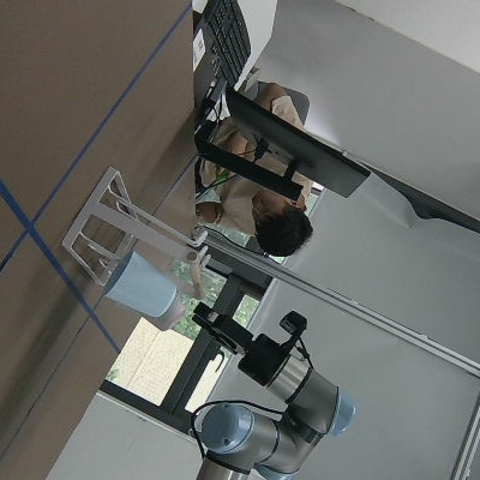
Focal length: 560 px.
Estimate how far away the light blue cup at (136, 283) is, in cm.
78.1
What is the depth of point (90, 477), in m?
2.276
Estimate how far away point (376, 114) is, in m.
2.719
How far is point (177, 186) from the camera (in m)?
1.176
